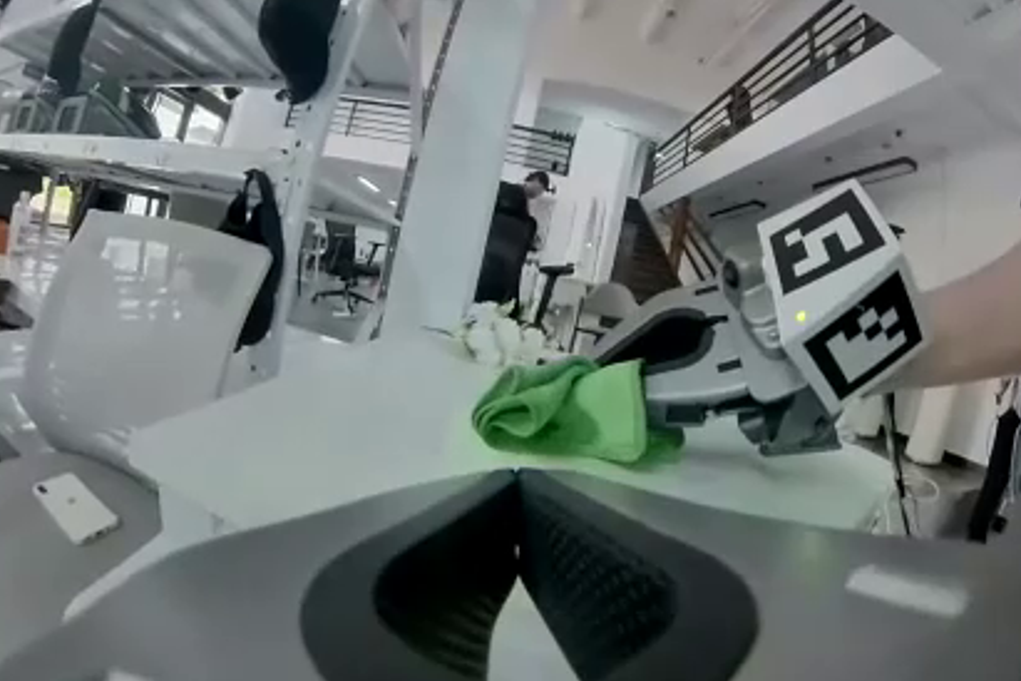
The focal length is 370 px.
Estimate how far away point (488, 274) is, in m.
1.857
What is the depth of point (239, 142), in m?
4.810
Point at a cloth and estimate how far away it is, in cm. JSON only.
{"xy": [575, 411], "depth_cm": 21.6}
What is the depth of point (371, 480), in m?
0.233
